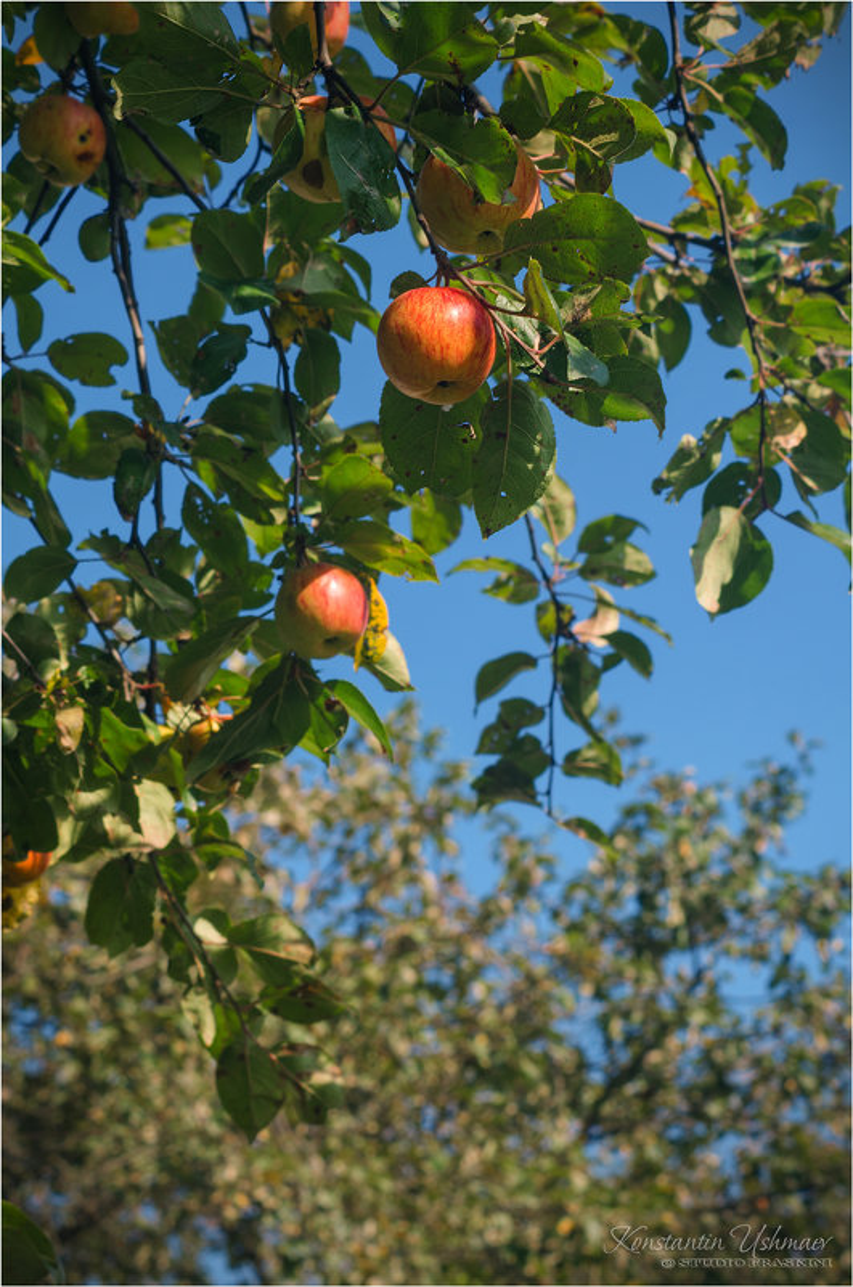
Operator: The green leaf seen at x=511, y=457 less wide than 2.2 centimeters?
Robot: Nope
Operator: Set the gripper width for the ripe apple seen at x=471, y=212: how wide is it?
Robot: 6.6 centimeters
Operator: Let me know the length of the green leaf seen at x=511, y=457.
Robot: 8.6 centimeters
